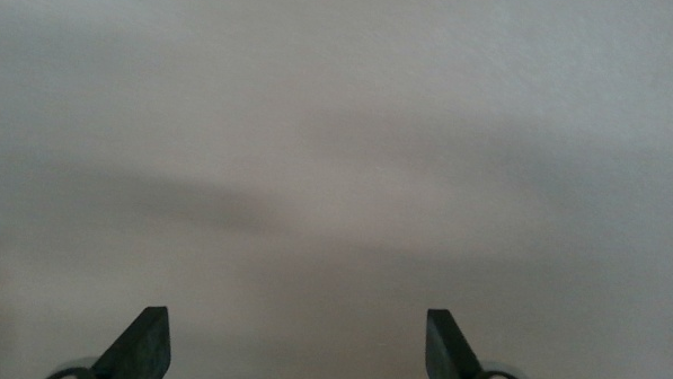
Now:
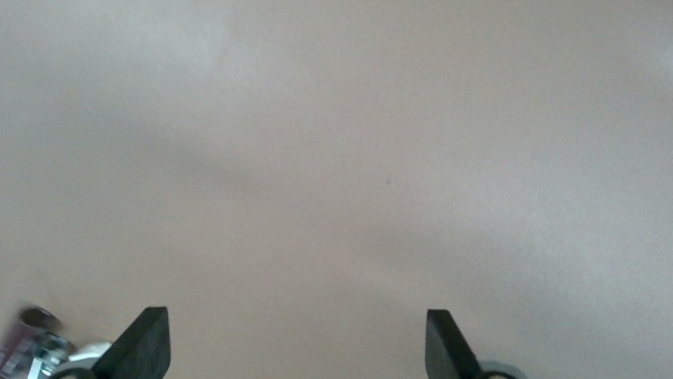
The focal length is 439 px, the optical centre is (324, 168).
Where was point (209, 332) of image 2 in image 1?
[81, 221]
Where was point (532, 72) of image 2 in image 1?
out of view
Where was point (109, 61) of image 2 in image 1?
out of view
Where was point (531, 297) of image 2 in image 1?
[543, 29]
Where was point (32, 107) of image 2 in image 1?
out of view
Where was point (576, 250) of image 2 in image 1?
out of view
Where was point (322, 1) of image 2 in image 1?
out of view
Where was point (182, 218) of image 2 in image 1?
out of view
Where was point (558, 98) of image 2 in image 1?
out of view
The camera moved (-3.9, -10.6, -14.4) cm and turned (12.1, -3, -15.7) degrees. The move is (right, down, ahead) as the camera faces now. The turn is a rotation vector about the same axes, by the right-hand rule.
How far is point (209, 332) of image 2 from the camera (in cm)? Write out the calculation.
Same point in image 1: (81, 221)
Lens distortion: small
Corrected for the turn = (81, 221) rotated by (-12.1, 3, 15.7) degrees = (85, 248)
Disparity in x = 85 − 209 = -124 px
Pixels from centre = 85 − 324 = -239 px
Depth = (focal length × move right − pixels from centre × move ahead) / disparity = (439 × (-3.9) − (-239) × (-14.4)) / (-124) = (-1712.1 − 3441.6) / (-124) = -5153.7 / (-124) = 41.6 cm
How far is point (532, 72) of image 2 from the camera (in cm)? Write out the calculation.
Same point in image 1: out of view, so can't triangulate
Depth ≈ 38.7 cm
